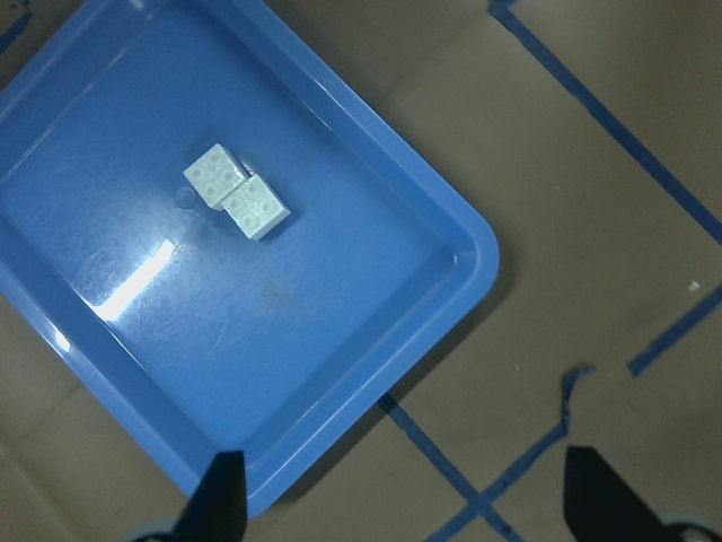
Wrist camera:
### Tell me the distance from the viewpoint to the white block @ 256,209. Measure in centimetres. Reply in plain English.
The white block @ 256,209 appears at a camera distance of 35.0 cm.

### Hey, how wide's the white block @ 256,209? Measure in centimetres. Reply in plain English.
The white block @ 256,209 has a width of 3.3 cm.

